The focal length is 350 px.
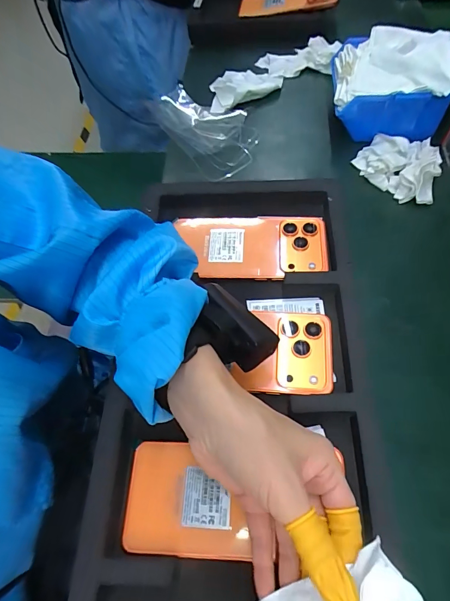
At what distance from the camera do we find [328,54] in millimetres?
503

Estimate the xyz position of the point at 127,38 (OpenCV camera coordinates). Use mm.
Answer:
(-194, -520, 713)

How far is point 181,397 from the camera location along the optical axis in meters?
0.225

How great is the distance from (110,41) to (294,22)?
15.28 inches

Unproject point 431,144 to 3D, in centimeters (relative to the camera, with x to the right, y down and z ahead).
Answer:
(24.1, -18.1, 40.6)

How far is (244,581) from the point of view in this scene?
9.39 inches

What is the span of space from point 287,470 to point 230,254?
0.223m

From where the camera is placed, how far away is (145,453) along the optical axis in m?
0.280

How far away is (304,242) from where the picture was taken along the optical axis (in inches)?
14.23

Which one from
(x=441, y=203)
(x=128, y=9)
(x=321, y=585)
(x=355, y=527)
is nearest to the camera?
(x=321, y=585)

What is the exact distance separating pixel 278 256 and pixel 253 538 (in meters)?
0.235

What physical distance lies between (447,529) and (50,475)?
0.978ft

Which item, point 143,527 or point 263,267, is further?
point 263,267

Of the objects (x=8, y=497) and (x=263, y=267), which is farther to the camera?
(x=263, y=267)

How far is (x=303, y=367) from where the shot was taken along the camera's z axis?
30.1cm

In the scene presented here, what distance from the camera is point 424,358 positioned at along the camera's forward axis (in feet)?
1.042

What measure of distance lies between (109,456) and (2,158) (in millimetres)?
245

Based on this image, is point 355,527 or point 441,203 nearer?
point 355,527

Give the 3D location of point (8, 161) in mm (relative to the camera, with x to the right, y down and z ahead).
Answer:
(-166, -107, 277)

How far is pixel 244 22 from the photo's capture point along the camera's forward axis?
1.768 ft

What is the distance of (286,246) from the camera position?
1.170 feet

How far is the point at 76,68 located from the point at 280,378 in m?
0.868

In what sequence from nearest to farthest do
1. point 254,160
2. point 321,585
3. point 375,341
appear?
1. point 321,585
2. point 375,341
3. point 254,160
